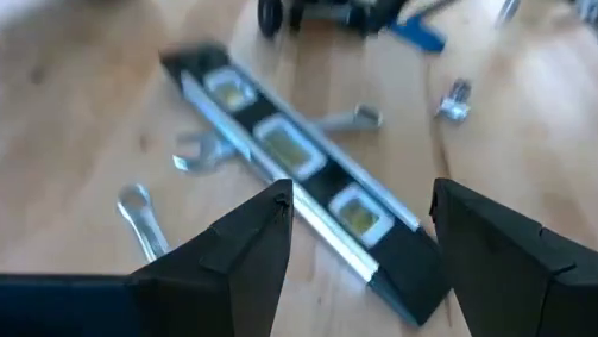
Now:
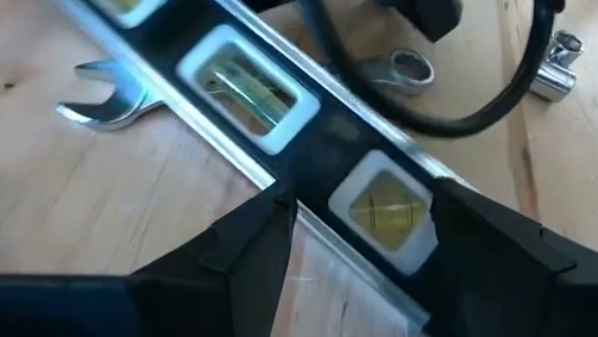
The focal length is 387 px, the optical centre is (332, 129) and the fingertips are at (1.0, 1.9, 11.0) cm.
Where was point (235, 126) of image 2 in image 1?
[281, 168]
